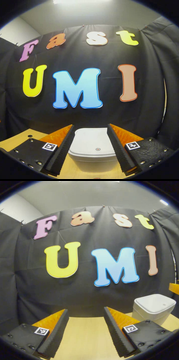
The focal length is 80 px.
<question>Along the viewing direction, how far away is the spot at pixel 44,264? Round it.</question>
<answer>Close to 69cm.</answer>
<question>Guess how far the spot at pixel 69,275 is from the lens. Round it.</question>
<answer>68cm, roughly.</answer>
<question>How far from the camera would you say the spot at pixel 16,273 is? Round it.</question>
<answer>67cm from the camera.</answer>
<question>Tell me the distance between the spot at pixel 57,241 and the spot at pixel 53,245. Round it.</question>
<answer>roughly 6cm</answer>
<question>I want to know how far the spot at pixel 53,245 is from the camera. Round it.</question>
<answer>I'd estimate 70cm.</answer>
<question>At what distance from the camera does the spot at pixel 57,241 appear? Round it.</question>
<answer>Roughly 70cm.</answer>
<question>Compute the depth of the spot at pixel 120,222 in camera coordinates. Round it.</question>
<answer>Estimated at 61cm.</answer>
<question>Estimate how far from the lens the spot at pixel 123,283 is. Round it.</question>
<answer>I'd estimate 64cm.</answer>
